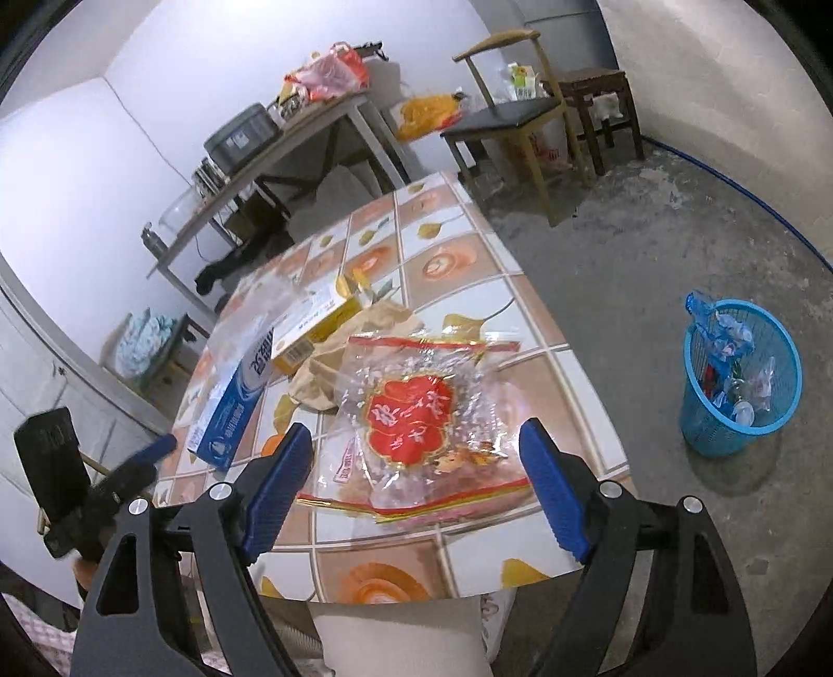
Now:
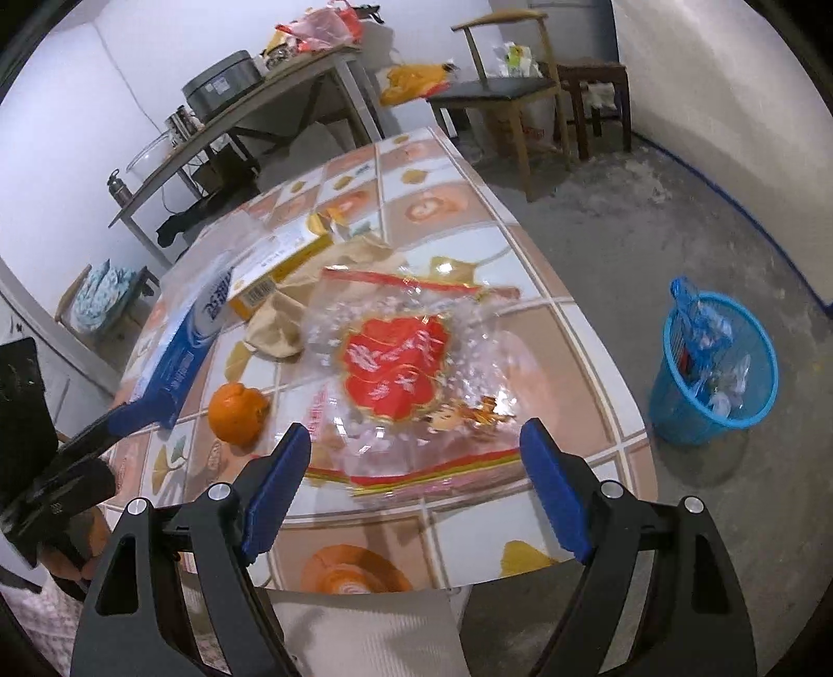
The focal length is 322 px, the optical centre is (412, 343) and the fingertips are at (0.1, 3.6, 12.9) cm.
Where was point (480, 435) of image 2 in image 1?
[482, 472]
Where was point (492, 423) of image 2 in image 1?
[490, 464]
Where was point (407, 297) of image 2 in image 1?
[422, 357]
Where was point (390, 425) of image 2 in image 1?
[404, 469]
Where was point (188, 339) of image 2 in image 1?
[238, 393]
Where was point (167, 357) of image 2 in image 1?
[220, 410]
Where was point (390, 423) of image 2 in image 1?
[404, 468]
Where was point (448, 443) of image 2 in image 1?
[455, 480]
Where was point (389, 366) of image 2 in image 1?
[404, 421]
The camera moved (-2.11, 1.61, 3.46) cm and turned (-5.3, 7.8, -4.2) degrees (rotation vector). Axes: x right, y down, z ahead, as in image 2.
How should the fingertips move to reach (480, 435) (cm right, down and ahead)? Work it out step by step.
In image 1: (482, 472)
Lens distortion: small
With the camera's turn undone = (482, 472) rotated by (5.3, -7.8, 4.2) degrees = (428, 440)
Parallax in x = 428 - 480 = -52 px
Pixels from centre = 428 - 412 = 16 px
Depth = (focal length * move right - pixels from centre * move ahead) / parallax = (322 * (-2.11) - 16 * 3.46) / (-52) = (-679.42 - 55.36) / (-52) = -734.78 / (-52) = 14.1 cm
Right of the camera: about 3.1 cm
Down from the camera: about 4.2 cm
Offset = (right, down, depth) - fingertips = (3.1, 4.2, 14.1) - (0.1, 3.6, 12.9) = (3.0, 0.6, 1.2) cm
Between the fingers? maybe
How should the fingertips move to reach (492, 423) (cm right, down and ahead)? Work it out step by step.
In image 1: (490, 464)
Lens distortion: small
With the camera's turn undone = (490, 464) rotated by (5.3, -7.8, 4.2) degrees = (436, 432)
Parallax in x = 436 - 492 = -56 px
Pixels from centre = 436 - 412 = 24 px
Depth = (focal length * move right - pixels from centre * move ahead) / parallax = (322 * (-2.11) - 24 * 3.46) / (-56) = (-679.42 - 83.04) / (-56) = -762.46 / (-56) = 13.6 cm
Right of the camera: about 3.5 cm
Down from the camera: about 3.5 cm
Offset = (right, down, depth) - fingertips = (3.5, 3.5, 13.6) - (0.1, 3.6, 12.9) = (3.4, -0.1, 0.7) cm
Between the fingers? maybe
